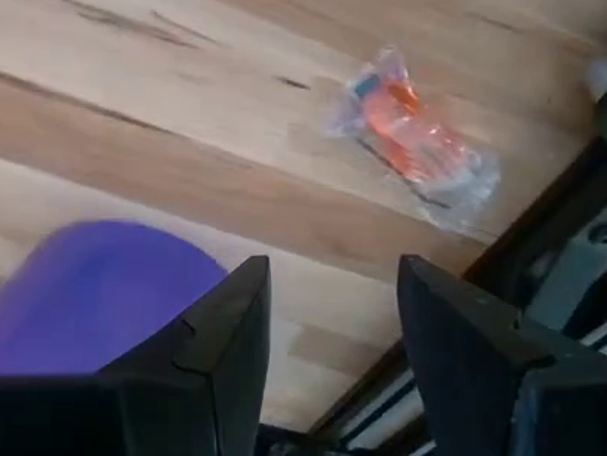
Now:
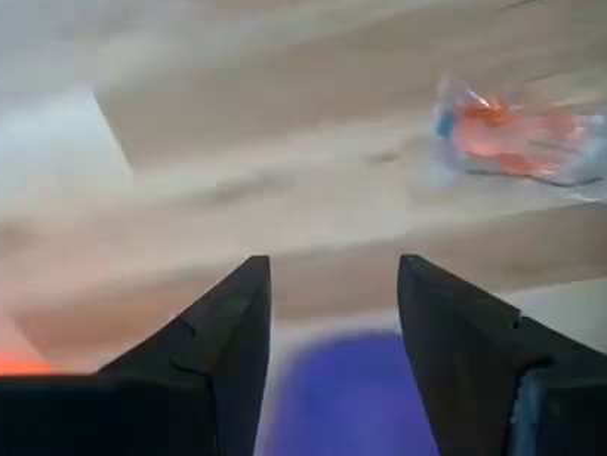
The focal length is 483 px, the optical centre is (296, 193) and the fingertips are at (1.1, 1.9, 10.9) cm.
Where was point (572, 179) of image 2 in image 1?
[429, 195]
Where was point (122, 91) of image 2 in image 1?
out of view
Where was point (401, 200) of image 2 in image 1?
[283, 132]
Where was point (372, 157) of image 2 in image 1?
[280, 75]
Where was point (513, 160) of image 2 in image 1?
[398, 152]
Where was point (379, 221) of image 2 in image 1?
[250, 139]
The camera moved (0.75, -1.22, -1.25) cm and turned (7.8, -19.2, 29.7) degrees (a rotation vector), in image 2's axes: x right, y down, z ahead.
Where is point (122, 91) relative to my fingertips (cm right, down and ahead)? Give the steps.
Same point in image 1: out of view, so can't triangulate
Estimated depth ≈ 17.0 cm
Right of the camera = (x - centre x) * depth / focal length = (122 - 296) * 17.0 / 483 = -6.1 cm
Down from the camera = (y - centre y) * depth / focal length = (91 - 193) * 17.0 / 483 = -3.6 cm
Offset = (right, down, depth) - fingertips = (-6.1, -3.6, 17.0) - (1.1, 1.9, 10.9) = (-7.2, -5.5, 6.1) cm
If I closed now, would that point be between the fingertips? no
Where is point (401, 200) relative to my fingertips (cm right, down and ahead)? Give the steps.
Same point in image 1: (283, 132)
Lens distortion: small
Without the rotation = (283, 132) rotated by (-7.8, 19.2, -29.7) degrees = (429, 167)
Shift in y = 167 - 200 = -33 px
Pixels from centre = 167 - 193 = -26 px
Depth = (focal length * move down - pixels from centre * move ahead) / shift = (483 * (-1.22) - (-26) * (-1.25)) / (-33) = (-589.26 - 32.5) / (-33) = -621.76 / (-33) = 18.8 cm
Right of the camera = (x - centre x) * depth / focal length = (401 - 296) * 18.8 / 483 = 4.1 cm
Down from the camera = (y - centre y) * depth / focal length = (200 - 193) * 18.8 / 483 = 0.3 cm
Offset = (right, down, depth) - fingertips = (4.1, 0.3, 18.8) - (1.1, 1.9, 10.9) = (3.0, -1.6, 7.9) cm
If I closed now, would that point be between the fingertips? no
